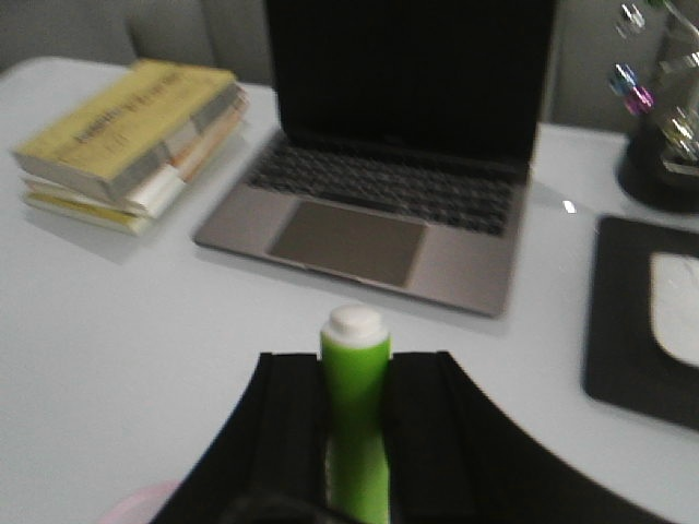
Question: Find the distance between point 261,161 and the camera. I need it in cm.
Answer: Close to 61.8 centimeters.

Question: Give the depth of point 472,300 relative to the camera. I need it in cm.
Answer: It's roughly 45.5 centimeters from the lens.

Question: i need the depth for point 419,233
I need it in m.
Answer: I'd say 0.518 meters.

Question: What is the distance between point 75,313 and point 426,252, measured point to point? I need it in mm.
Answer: Around 321 millimeters.

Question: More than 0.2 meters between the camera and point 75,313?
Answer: Yes.

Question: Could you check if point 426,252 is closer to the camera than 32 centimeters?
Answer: No.

